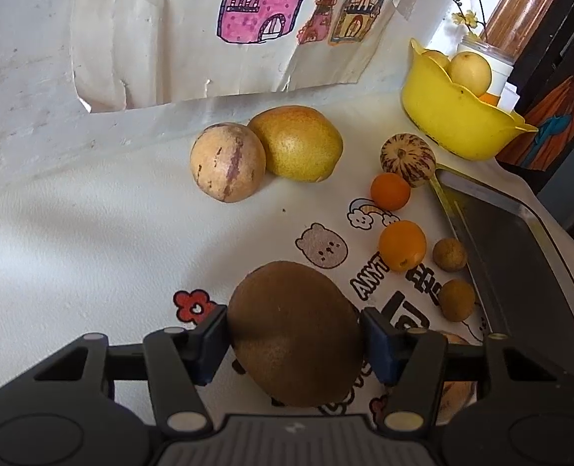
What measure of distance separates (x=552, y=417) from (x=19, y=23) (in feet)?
0.72

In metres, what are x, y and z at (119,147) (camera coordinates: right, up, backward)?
(-0.107, 0.054, -0.215)

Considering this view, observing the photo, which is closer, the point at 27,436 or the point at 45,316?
the point at 27,436

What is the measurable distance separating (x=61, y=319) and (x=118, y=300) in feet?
0.10

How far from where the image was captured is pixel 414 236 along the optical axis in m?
0.24

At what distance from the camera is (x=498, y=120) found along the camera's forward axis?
1.264ft

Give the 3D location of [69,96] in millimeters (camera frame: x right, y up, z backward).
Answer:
(-117, 72, -163)

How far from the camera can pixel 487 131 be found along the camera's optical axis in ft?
1.34

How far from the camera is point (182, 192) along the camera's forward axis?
0.714 ft

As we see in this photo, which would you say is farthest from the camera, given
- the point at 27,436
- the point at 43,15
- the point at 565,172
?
the point at 565,172

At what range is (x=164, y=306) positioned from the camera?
16.3cm

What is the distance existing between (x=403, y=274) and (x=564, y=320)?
21.9 cm

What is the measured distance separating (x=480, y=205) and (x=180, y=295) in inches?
14.22

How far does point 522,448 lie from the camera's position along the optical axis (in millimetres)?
46

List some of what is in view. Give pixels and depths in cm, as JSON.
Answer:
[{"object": "brown kiwi", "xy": [294, 336], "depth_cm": 12.2}]

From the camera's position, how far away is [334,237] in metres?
0.25

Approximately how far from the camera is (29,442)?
0.05 meters

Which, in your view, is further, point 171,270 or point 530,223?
point 530,223
